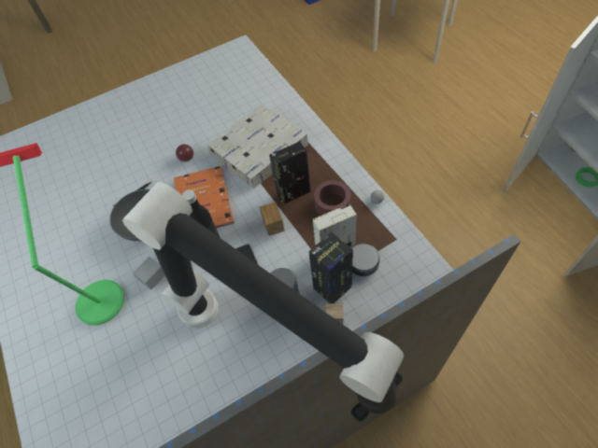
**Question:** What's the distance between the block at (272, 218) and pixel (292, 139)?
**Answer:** Roughly 0.3 m.

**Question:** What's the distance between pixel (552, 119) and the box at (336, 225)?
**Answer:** Roughly 1.6 m.

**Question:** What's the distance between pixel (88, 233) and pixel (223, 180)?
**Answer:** Roughly 0.4 m.

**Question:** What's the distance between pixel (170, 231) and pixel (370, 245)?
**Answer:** Roughly 0.6 m.

